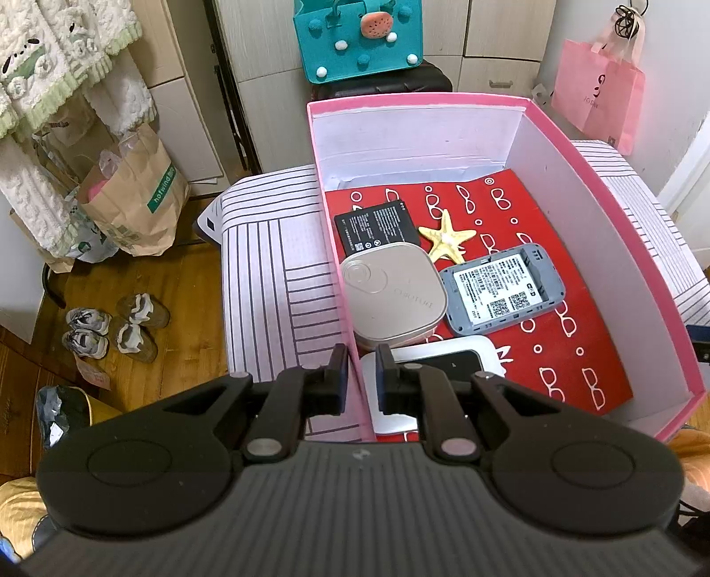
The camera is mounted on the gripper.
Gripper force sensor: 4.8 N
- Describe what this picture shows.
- A gripper is held over a striped-cloth table with a pink-edged box containing a starfish, a rounded metallic case and several electronic-looking items on a red patterned lining.
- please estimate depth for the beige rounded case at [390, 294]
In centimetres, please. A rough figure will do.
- ~23 centimeters
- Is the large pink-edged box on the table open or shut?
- Open
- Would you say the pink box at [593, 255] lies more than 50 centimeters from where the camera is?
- no
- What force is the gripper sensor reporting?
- The gripper force sensor reports 4.8 N.
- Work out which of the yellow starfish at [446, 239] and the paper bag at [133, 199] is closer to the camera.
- the yellow starfish
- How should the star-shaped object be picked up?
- Gently, so its arms don't break.
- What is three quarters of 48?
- It is 36.
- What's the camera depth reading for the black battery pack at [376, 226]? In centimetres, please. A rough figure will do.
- ~28 centimeters
